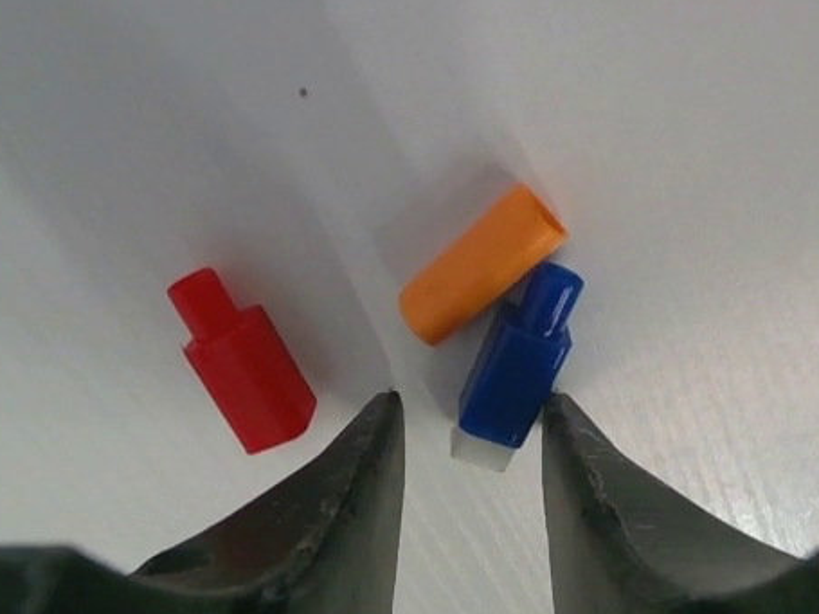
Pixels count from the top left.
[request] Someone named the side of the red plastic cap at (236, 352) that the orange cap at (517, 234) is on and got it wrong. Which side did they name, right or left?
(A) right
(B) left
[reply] B
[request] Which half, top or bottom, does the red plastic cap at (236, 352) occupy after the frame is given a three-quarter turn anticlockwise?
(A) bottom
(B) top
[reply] B
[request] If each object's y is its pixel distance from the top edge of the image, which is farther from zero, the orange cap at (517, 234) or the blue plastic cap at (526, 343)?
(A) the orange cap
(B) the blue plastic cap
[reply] B
